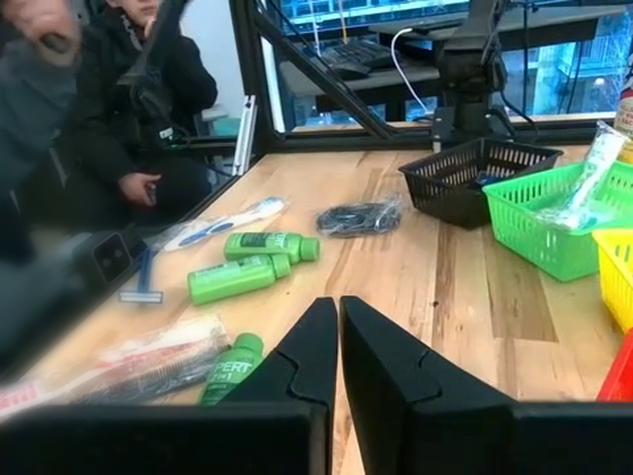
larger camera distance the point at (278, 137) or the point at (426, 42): the point at (426, 42)
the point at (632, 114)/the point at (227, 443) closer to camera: the point at (227, 443)
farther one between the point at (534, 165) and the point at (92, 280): the point at (534, 165)
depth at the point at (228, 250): 451 millimeters
